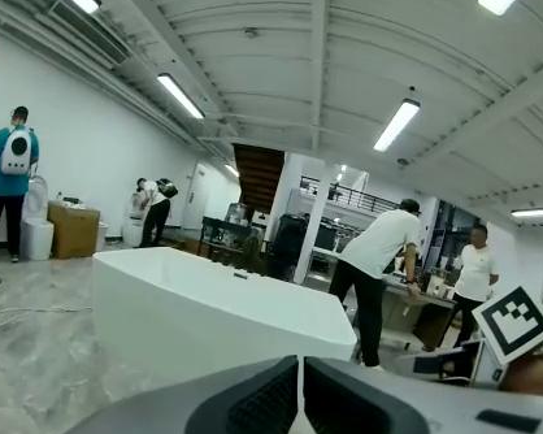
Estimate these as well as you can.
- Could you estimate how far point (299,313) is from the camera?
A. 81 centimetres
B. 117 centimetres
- B.
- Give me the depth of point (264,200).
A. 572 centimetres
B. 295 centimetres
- A.
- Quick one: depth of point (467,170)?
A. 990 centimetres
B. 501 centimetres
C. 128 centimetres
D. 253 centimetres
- D.
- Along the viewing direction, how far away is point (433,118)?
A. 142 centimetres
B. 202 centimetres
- B.
